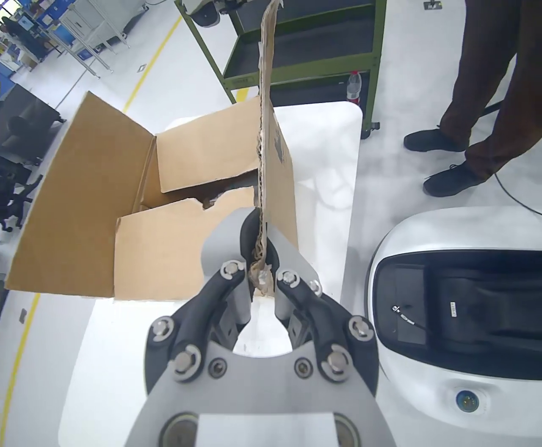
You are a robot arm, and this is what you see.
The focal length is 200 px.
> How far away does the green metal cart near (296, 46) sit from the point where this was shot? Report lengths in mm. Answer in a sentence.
Seen from the camera, the green metal cart near (296, 46) lies at a depth of 893 mm.
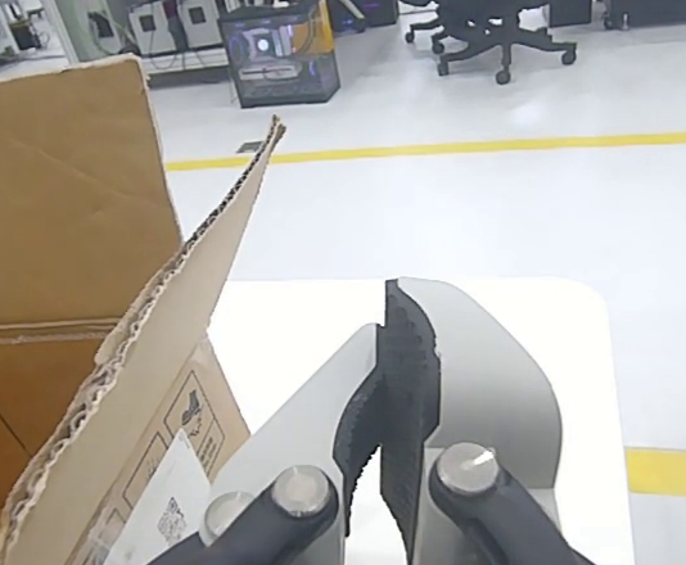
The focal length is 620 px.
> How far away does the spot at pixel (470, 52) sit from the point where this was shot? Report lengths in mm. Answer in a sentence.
Seen from the camera, the spot at pixel (470, 52) lies at a depth of 3026 mm.
